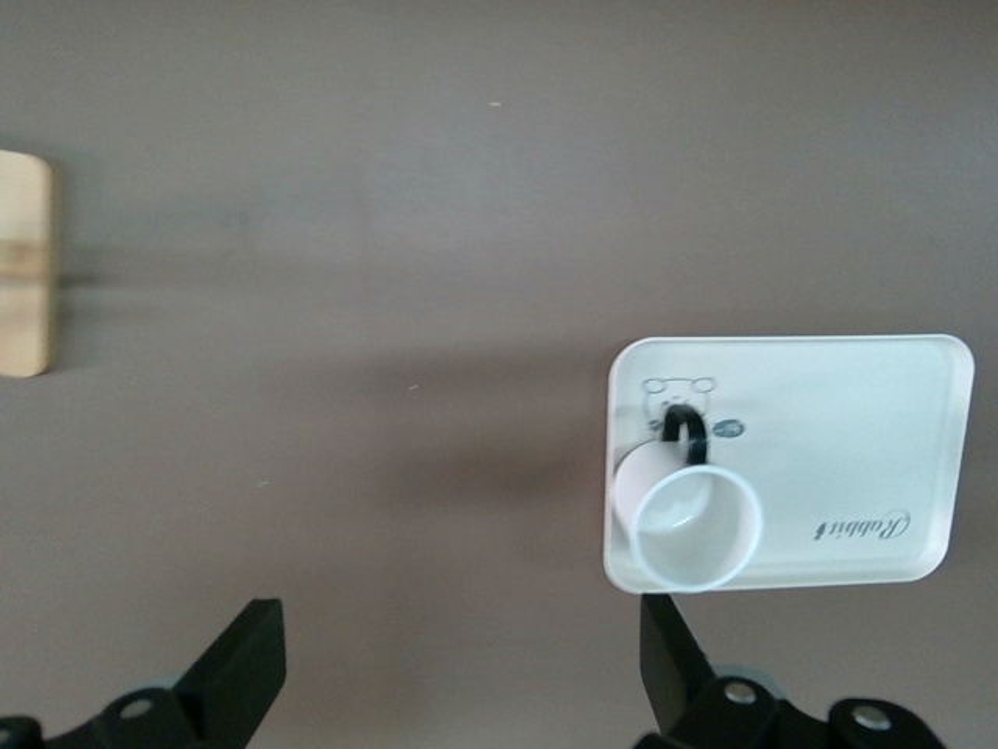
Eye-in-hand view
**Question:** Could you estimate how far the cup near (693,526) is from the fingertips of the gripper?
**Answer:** 0.385 m

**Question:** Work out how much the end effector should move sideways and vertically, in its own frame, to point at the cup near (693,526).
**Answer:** 0.168 m to the right and 0.089 m down

